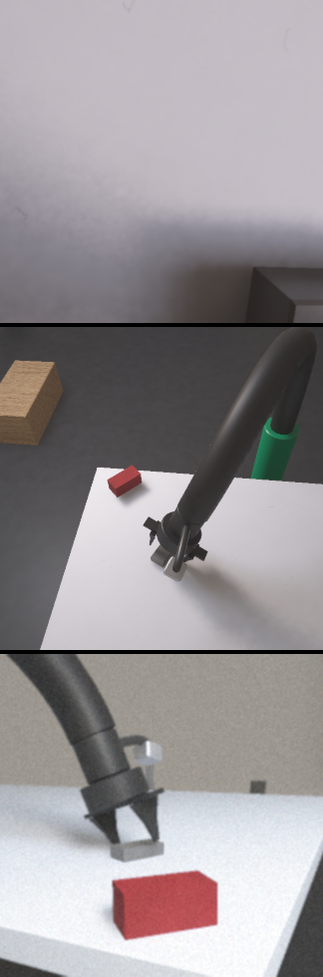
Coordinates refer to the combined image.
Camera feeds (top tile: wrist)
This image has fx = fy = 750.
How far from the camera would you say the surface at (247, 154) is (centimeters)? It's 12.2 cm away.
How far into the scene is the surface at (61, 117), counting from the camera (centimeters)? Estimated at 11.3 cm.
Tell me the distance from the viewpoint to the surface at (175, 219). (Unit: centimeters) I'd say 12.1 cm.
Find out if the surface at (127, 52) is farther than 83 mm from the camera yes
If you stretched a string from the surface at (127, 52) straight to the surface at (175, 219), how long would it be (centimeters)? I'd say 2.8 cm.
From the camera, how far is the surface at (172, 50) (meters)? Roughly 0.115 m.
